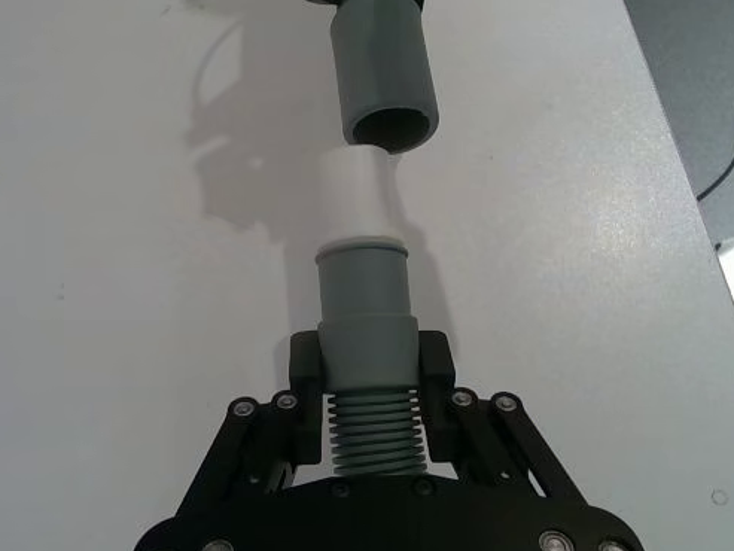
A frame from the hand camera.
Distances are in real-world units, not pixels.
the spot at (140, 399) to the spot at (527, 37) straight line	22.6 cm
Distance (the spot at (499, 420), the spot at (328, 277))	5.9 cm
the spot at (527, 37) distance from viewpoint	26.5 cm
